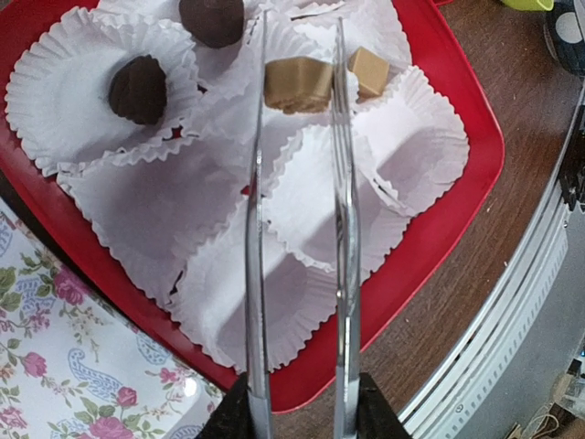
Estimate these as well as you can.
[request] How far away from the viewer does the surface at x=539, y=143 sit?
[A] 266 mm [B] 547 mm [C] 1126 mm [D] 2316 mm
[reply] A
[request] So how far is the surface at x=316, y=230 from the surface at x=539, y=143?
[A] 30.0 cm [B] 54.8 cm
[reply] A
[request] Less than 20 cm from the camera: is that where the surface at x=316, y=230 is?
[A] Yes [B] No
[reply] A
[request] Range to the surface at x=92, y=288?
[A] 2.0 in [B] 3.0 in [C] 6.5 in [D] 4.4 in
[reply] D
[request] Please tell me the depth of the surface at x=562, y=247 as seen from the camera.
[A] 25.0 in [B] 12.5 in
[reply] B
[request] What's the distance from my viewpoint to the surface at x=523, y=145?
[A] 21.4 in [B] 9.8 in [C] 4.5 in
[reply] B
